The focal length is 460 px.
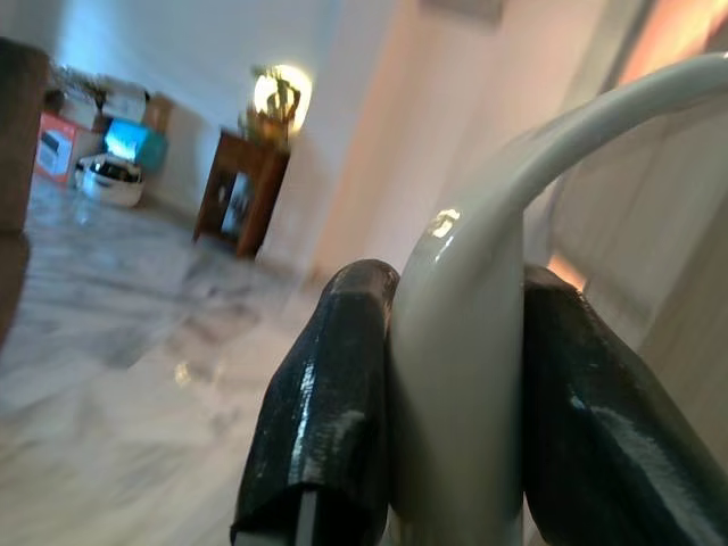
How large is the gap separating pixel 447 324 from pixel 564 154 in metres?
0.030

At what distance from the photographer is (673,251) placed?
0.818m

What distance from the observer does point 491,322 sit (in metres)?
0.063

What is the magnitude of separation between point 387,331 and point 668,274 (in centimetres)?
90.5

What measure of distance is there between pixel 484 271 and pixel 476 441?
0.079 feet

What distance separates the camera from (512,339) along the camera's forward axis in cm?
6.5

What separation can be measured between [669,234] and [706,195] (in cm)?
8.7

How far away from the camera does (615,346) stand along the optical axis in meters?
0.065

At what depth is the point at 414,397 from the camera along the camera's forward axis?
6.4 centimetres

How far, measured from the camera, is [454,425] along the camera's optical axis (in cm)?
6.4

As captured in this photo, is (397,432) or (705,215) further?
(705,215)

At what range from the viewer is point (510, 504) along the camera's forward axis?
0.220ft

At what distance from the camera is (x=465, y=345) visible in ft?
0.206

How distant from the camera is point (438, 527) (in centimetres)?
6.7

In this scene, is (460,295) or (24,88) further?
(24,88)

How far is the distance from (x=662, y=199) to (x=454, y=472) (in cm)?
98.0

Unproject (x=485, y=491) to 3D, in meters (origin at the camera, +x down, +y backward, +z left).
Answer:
(0.032, -0.065, -0.017)

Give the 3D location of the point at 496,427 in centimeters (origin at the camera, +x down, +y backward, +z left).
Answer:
(2.3, -6.5, -1.8)

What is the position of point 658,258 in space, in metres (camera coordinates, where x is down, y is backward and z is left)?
(-0.014, -0.838, -0.534)

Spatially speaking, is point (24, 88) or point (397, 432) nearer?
point (397, 432)
